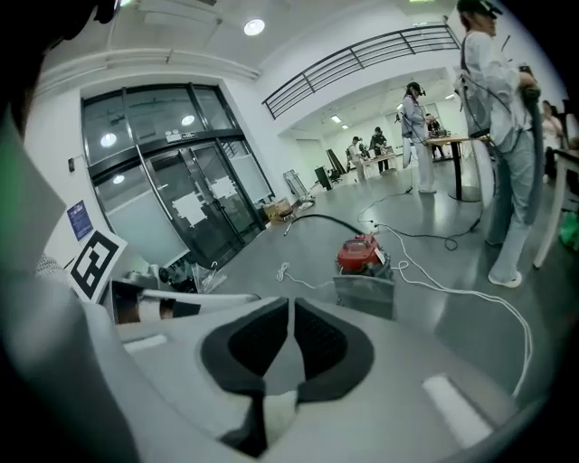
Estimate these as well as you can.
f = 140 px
Could you estimate how far the spot at [318, 215] is from the camera (metres)? A rough figure will do. Digits only.
Answer:
2.6
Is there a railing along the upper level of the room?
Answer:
Yes, a dark railing runs along the upper level.
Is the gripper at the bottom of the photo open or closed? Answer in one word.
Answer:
Open
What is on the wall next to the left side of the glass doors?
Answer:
A small dark blue sign is on the wall next to the glass doors.
